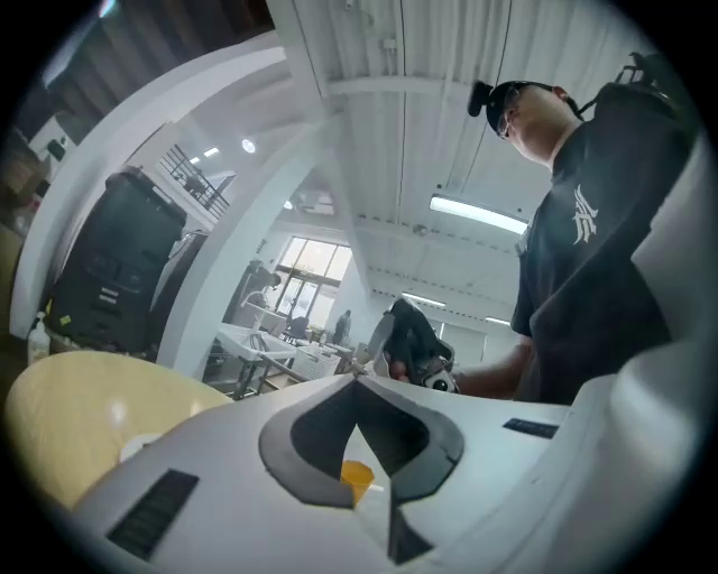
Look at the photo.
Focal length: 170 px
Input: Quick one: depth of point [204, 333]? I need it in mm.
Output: 621mm
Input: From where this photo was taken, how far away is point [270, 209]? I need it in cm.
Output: 84.6cm
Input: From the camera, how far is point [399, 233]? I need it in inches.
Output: 87.5in
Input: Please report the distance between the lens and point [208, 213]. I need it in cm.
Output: 337.4cm
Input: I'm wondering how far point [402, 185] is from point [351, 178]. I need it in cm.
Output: 58.4cm
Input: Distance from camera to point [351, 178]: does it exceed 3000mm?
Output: nope
